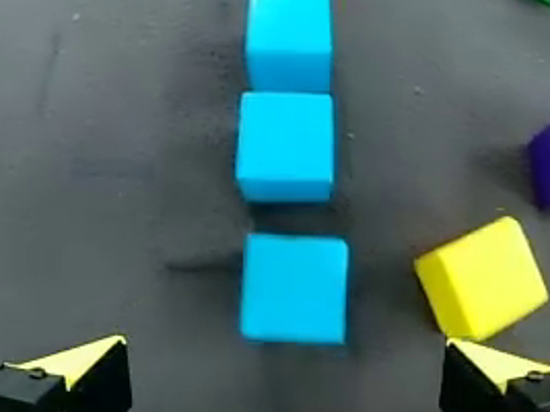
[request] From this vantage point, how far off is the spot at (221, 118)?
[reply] Roughly 6.8 in.
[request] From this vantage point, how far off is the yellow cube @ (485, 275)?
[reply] Roughly 4.9 in.
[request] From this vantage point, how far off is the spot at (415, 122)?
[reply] Roughly 6.6 in.
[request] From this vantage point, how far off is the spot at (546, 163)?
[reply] Roughly 5.9 in.
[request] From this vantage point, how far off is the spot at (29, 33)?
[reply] Roughly 7.4 in.
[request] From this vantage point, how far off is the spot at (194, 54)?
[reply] Roughly 7.1 in.
